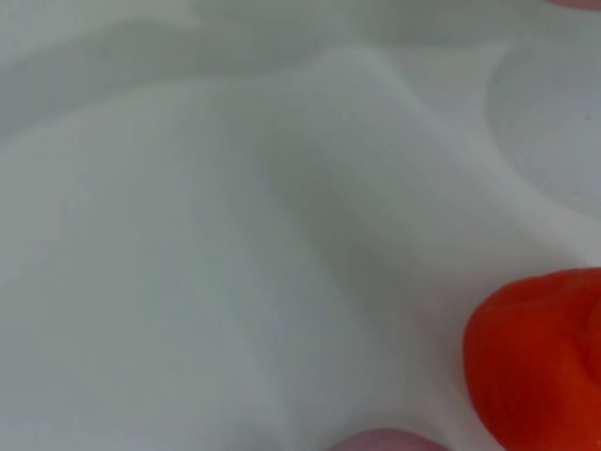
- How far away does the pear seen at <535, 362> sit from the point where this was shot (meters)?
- About 0.195 m.
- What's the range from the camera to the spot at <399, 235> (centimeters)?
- Roughly 27.2 cm.
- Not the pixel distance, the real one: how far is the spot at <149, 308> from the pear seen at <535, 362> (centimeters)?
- Best guess: 16.2 cm.
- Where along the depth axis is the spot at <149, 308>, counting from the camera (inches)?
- About 10.2 in.
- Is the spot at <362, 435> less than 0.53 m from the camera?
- Yes
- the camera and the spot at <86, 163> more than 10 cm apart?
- Yes
